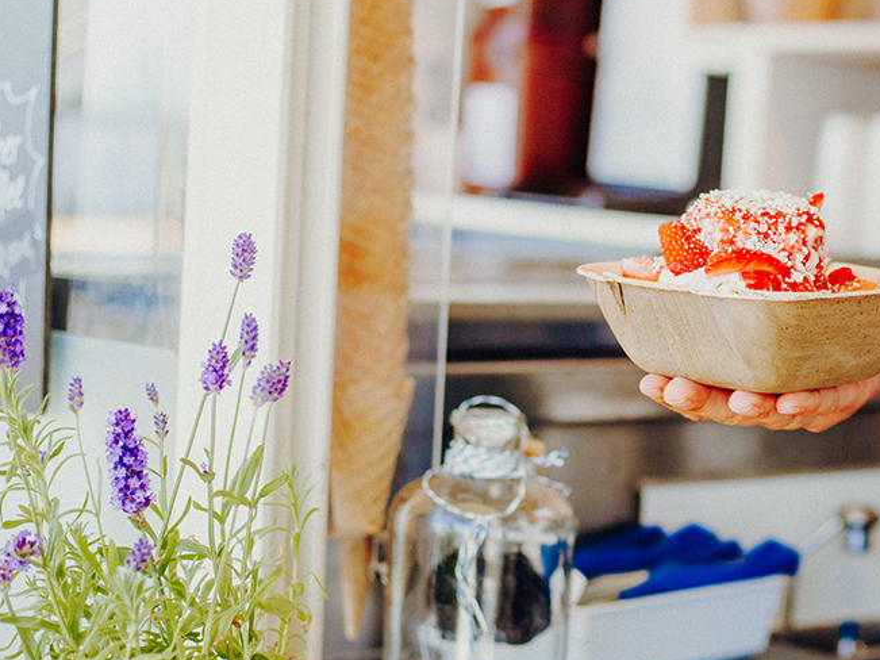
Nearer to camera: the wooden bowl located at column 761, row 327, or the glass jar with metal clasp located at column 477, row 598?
The wooden bowl
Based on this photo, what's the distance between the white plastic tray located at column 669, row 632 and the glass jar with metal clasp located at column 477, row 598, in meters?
0.18 m
